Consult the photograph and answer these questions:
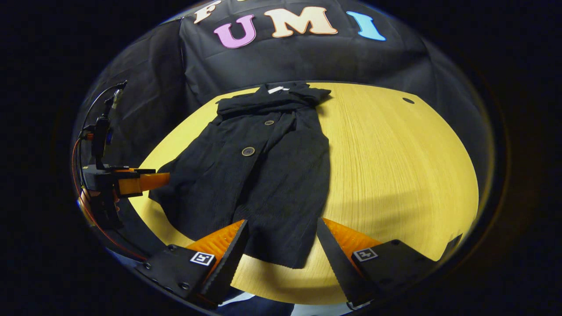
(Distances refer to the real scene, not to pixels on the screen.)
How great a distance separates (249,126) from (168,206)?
24.1 centimetres

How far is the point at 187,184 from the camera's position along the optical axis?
0.20 meters

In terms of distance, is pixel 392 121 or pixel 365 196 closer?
pixel 365 196

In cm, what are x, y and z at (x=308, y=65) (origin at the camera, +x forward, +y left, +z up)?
(56.8, -16.3, 65.4)

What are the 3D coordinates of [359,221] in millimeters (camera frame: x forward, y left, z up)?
(133, -90, -62)

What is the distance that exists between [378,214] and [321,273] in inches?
3.82

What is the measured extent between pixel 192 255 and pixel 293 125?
267 mm

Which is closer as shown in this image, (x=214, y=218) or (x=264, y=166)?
(x=214, y=218)

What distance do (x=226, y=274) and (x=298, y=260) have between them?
0.255 feet

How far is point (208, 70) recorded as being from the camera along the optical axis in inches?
26.58

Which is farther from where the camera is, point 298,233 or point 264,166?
point 264,166

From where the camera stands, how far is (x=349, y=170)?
179 millimetres

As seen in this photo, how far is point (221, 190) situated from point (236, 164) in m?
0.05

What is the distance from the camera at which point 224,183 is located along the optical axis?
7.35 inches

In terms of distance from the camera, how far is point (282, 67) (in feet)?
2.01

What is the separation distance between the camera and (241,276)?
0.377 feet

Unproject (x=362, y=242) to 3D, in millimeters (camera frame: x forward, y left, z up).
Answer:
(86, -66, -62)

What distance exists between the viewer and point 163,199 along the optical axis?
0.18m

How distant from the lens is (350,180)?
170 millimetres

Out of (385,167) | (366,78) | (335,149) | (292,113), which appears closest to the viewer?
(385,167)

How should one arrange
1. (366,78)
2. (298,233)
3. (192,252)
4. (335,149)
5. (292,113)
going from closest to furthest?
(192,252) < (298,233) < (335,149) < (292,113) < (366,78)

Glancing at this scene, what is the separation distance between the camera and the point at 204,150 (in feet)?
0.84

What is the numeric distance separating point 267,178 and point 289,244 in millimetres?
100
